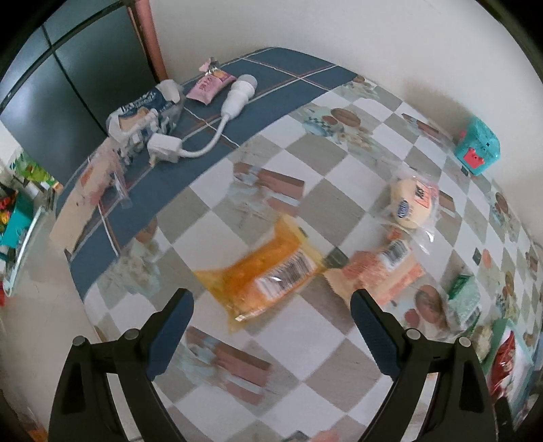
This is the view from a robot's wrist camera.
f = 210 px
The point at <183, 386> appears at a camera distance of 16 cm.
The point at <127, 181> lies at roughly 26 cm from the camera.
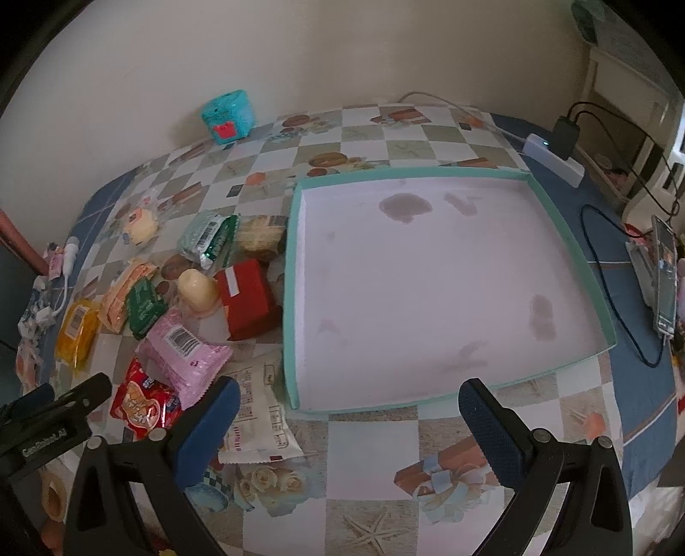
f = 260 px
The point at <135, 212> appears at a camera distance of 28 cm.
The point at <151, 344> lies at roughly 19 cm from the camera.
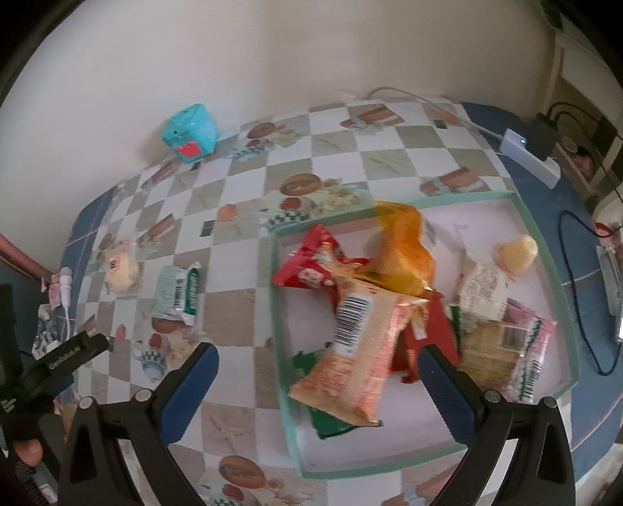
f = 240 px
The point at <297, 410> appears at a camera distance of 19 cm.
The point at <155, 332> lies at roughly 25 cm from the camera.
